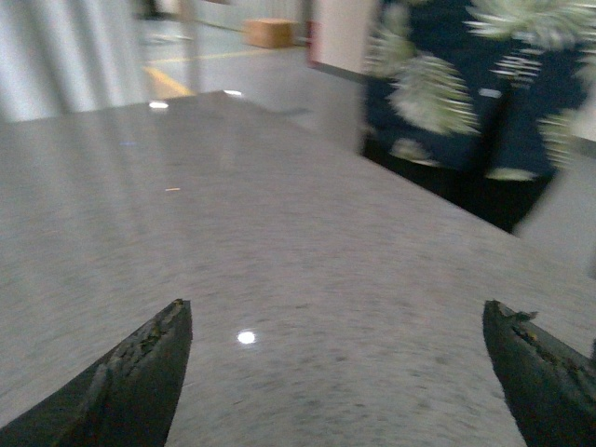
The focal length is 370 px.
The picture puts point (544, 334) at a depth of 9.2 cm.
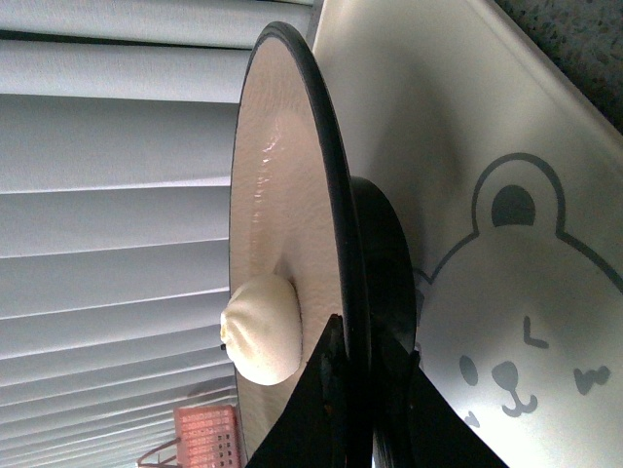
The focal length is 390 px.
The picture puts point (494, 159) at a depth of 11.8 cm.
